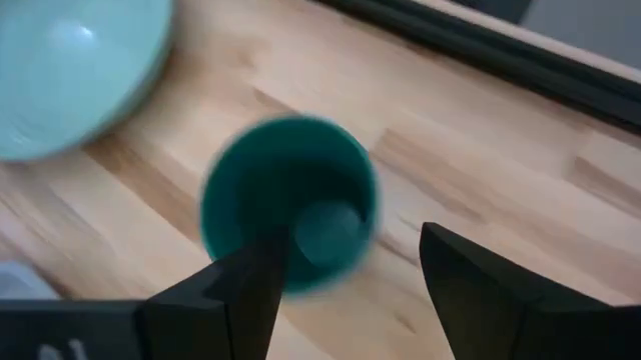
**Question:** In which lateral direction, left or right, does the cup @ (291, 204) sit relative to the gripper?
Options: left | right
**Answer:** left

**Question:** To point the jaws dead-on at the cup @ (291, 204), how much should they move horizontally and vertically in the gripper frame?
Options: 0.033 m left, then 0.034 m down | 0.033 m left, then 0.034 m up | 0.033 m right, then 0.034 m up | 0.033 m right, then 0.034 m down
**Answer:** 0.033 m left, then 0.034 m down

